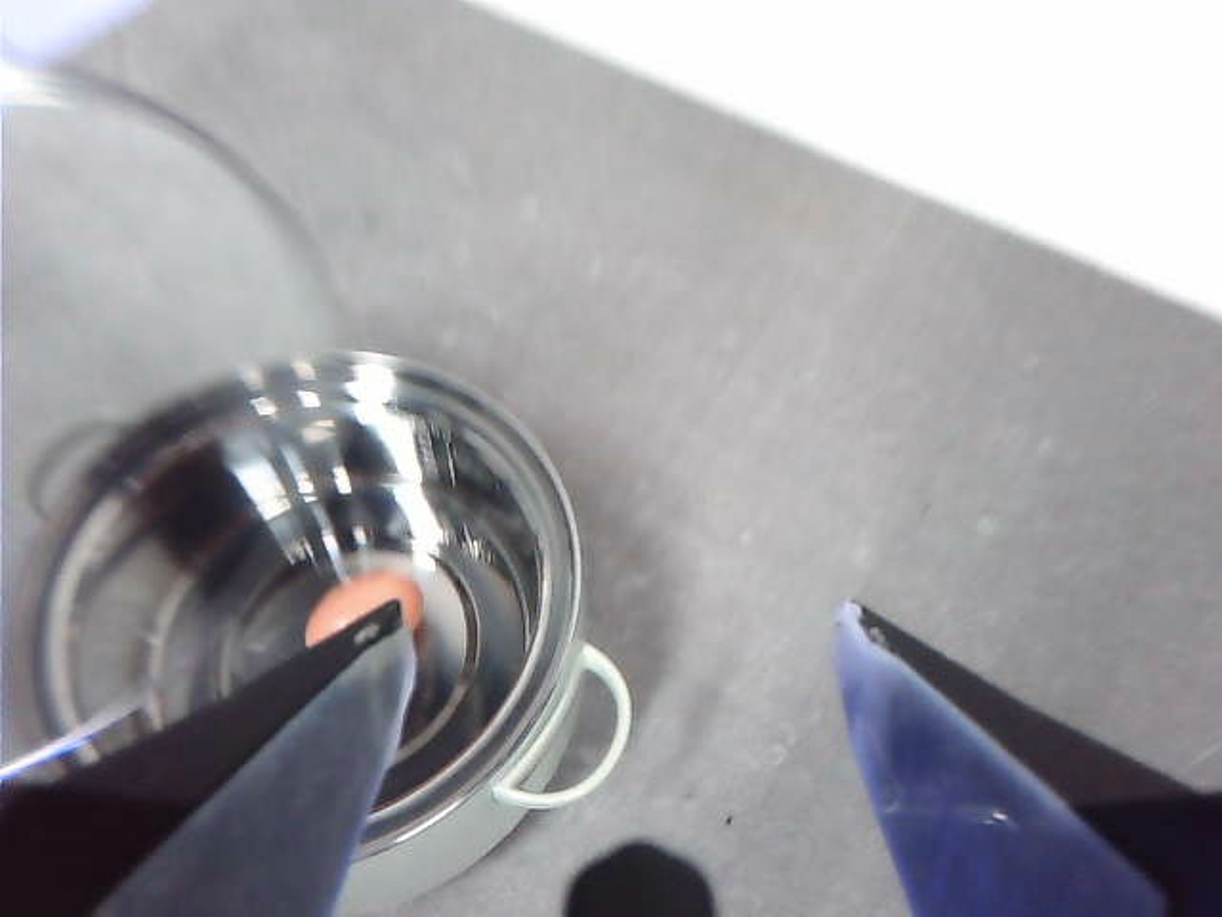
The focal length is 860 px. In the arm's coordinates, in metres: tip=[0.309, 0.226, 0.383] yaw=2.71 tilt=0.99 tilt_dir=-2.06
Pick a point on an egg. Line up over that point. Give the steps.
Egg: pixel (350, 600)
Going straight down, the gripper lands: below the image
Offset right in the image ≈ -0.106 m
Offset up in the image ≈ 0.127 m
Image right, in the arm's axes = (cos(yaw), sin(yaw)) = (cos(2.71), sin(2.71)) = (-0.908, 0.418)
Image up, in the arm's axes = (-sin(yaw), cos(yaw)) = (-0.418, -0.908)
Move = offset right × image right + offset up × image up = -0.106 × (-0.908, 0.418) + 0.127 × (-0.418, -0.908) = (0.043, -0.160) m
Target = tip + move = (0.309, 0.226) + (0.043, -0.160) = (0.352, 0.066) m
Length of the move = √(0.043² + (-0.160)²) = 0.166 m
Lined up to begin with (within 0.02 m)? 0.166 ≥ 0.02, so no
